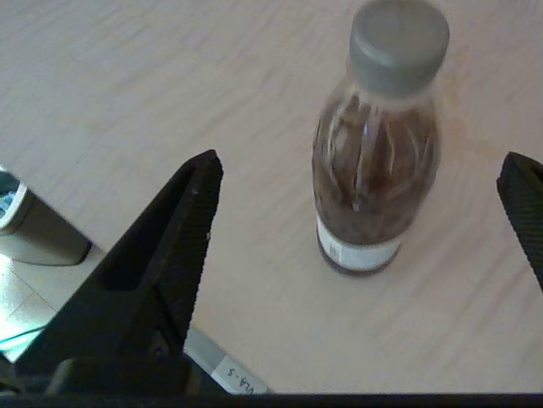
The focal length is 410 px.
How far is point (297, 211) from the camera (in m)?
0.344
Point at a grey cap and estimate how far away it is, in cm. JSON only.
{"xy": [400, 31], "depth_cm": 12.7}
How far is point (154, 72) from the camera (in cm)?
40.5
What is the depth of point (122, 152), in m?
0.367
